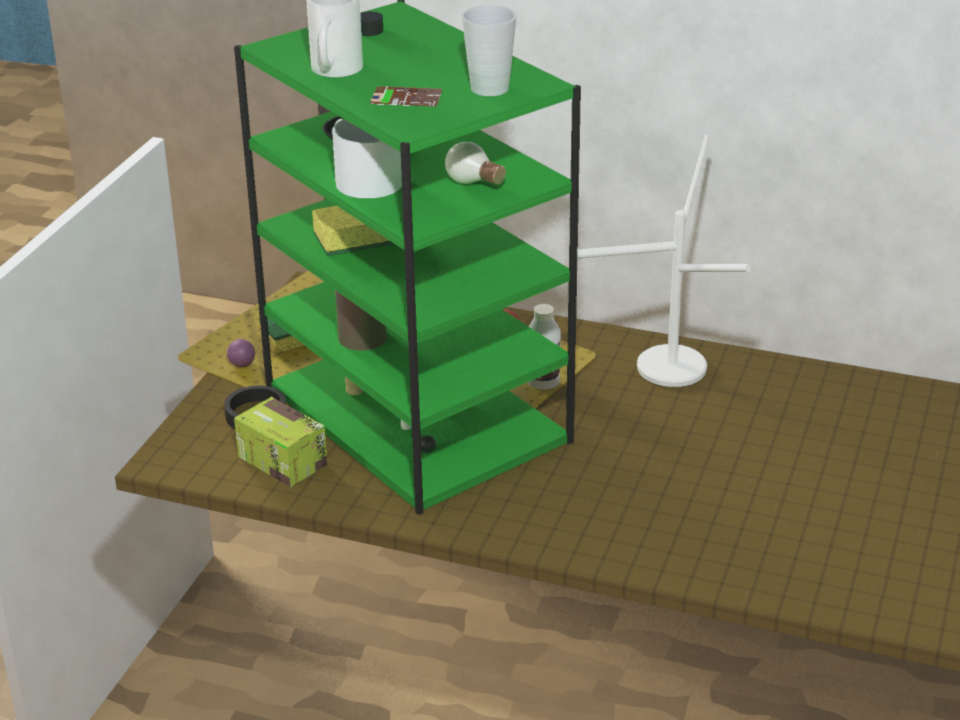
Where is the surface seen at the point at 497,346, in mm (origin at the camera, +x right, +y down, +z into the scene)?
(25, -19, 2478)

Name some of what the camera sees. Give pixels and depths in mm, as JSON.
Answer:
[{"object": "card", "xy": [406, 96], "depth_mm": 2216}, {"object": "ball", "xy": [241, 353], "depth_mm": 2693}]

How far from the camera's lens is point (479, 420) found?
2562 millimetres

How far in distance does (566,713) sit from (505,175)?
3.728ft

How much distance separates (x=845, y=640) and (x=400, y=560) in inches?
53.79

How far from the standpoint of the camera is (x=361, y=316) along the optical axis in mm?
2443

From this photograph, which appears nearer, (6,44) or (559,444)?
(559,444)

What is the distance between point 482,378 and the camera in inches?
94.81

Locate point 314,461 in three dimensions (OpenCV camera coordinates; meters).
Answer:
(-0.237, 0.145, 2.477)

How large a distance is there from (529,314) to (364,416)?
1.336 feet

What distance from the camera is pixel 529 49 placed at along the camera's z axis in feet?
9.431

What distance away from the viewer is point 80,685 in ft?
9.832

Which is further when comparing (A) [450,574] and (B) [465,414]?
(A) [450,574]

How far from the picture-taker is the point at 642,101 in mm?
2854

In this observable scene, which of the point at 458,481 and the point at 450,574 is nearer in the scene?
the point at 458,481

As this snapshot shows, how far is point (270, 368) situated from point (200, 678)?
77.3cm

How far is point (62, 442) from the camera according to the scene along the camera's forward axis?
2.798 meters

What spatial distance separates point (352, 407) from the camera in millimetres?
2595
